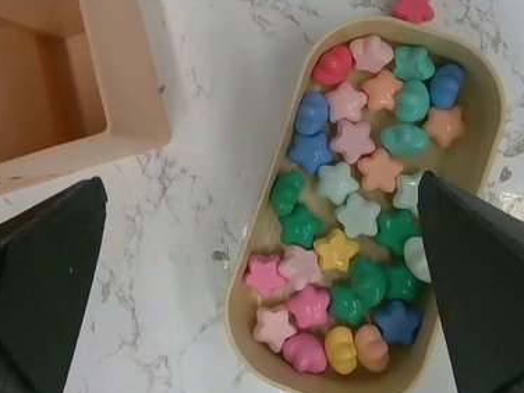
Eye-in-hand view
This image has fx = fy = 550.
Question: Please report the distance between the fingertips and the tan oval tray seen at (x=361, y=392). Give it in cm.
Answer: 17.3

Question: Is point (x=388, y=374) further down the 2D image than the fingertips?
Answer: yes

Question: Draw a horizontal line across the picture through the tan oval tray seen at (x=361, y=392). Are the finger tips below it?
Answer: no

